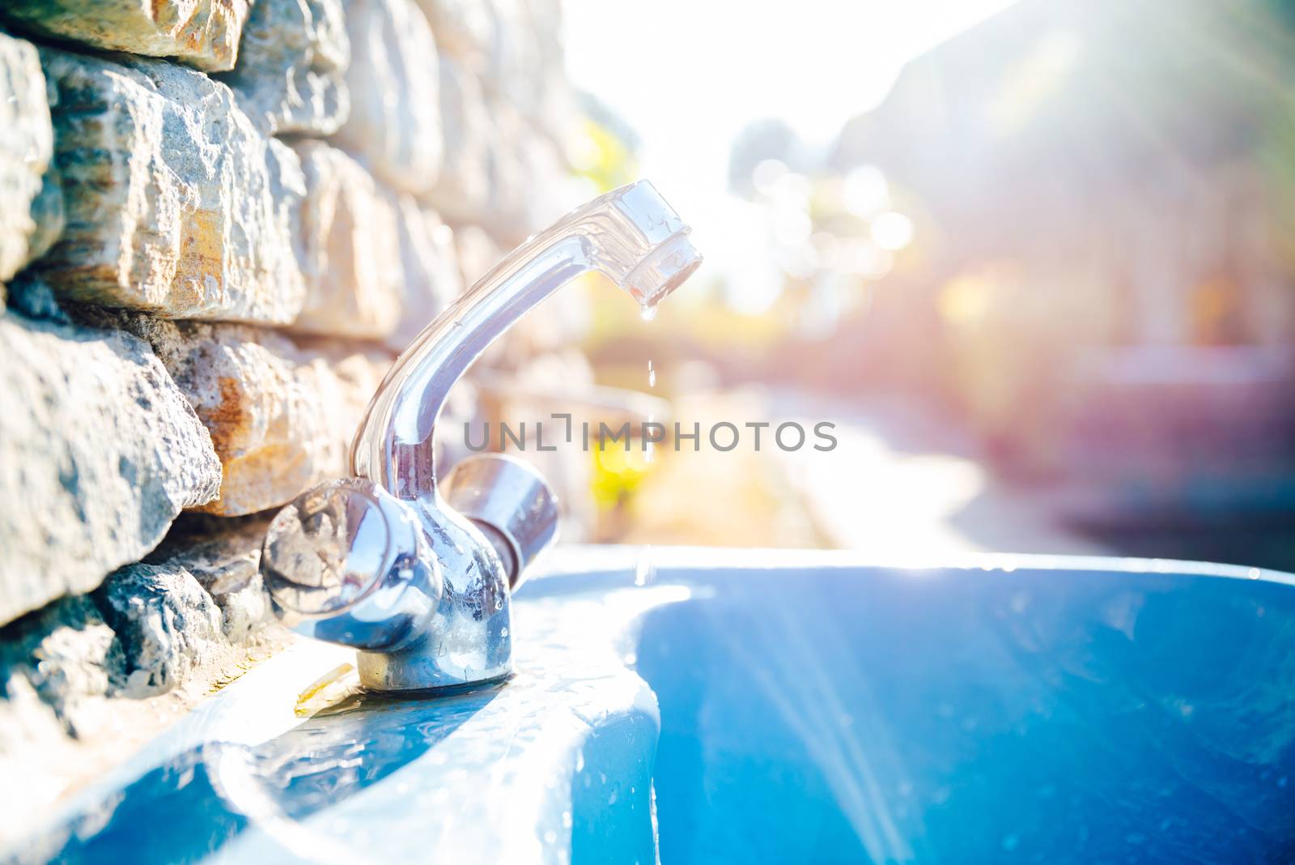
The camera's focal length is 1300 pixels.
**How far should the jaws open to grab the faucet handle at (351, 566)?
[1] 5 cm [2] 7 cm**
1

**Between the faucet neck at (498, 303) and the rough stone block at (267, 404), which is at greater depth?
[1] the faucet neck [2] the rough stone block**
2

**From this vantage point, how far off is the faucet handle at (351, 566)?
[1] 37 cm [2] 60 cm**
1

